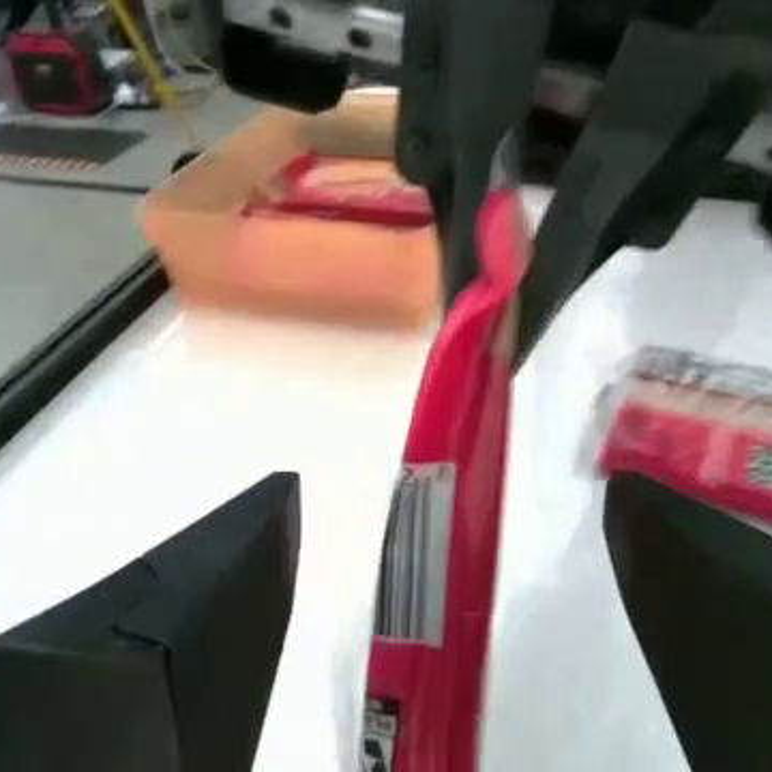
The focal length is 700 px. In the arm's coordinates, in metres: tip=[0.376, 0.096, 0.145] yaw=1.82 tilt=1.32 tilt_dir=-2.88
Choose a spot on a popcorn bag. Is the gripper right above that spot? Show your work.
Popcorn bag: at (768, 442)
Where the gripper would land: below the picture
Offset right in the picture ≈ 0.152 m
Offset up in the picture ≈ 0.165 m
Picture right, in the arm's axes = (cos(yaw), sin(yaw)) = (cos(1.82), sin(1.82)) = (-0.247, 0.969)
Picture up, in the arm's axes = (-sin(yaw), cos(yaw)) = (-0.969, -0.247)
Move = offset right × picture right + offset up × picture up = 0.152 × (-0.247, 0.969) + 0.165 × (-0.969, -0.247) = (-0.197, 0.107) m
New position = tip + move = (0.376, 0.096) + (-0.197, 0.107) = (0.179, 0.203) m
Length of the move = √((-0.197)² + 0.107²) = 0.224 m
Lined up (within 0.02 m)? 0.224 ≥ 0.02, so no
